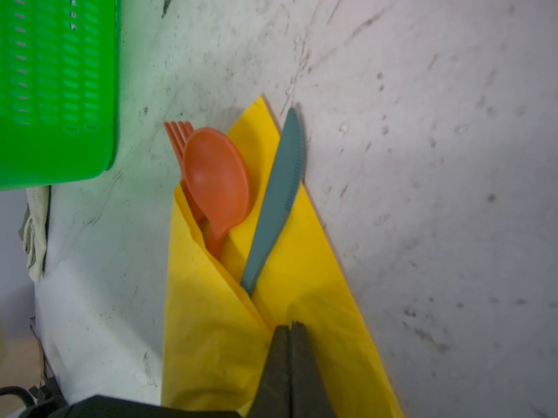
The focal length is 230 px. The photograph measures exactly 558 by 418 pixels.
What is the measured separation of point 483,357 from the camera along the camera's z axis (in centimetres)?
6.2

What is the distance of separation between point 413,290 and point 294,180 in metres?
0.053

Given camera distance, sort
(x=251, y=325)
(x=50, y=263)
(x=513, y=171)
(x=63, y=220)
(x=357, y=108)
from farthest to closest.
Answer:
(x=50, y=263) → (x=63, y=220) → (x=251, y=325) → (x=357, y=108) → (x=513, y=171)

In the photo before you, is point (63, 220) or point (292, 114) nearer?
point (292, 114)

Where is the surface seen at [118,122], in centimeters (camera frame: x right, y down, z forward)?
(-13.7, -6.9, 20.5)

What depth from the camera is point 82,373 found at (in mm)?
302

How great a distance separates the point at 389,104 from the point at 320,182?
3.3cm

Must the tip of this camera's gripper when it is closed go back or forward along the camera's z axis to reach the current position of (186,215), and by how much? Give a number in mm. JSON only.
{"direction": "forward", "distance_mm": 26}

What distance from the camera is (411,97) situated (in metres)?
0.069

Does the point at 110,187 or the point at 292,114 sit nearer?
the point at 292,114

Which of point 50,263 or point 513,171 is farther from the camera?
point 50,263

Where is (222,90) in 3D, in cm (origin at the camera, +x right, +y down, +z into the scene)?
(-2.9, -5.8, 12.1)

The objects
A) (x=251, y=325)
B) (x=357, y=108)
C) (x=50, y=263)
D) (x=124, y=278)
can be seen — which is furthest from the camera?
(x=50, y=263)

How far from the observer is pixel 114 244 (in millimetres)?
220

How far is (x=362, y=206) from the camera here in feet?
0.263

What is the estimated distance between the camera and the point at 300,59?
3.62 inches

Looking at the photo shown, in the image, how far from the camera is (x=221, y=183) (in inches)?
4.20

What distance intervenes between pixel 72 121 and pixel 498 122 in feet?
0.786

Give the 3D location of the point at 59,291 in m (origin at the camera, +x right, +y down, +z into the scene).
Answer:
(-0.326, 0.114, 0.366)

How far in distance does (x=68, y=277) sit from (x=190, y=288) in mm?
315

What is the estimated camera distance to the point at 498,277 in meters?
0.059

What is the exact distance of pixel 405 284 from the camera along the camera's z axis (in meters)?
0.073

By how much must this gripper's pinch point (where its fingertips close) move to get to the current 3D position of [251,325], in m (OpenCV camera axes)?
(-0.015, -0.001, 0.008)

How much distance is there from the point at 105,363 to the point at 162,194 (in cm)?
20.3

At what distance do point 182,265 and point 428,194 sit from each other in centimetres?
11.4

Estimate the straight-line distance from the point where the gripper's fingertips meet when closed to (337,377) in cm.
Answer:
2.3

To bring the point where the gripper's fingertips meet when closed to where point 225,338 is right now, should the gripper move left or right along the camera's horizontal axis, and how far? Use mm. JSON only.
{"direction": "left", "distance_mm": 27}
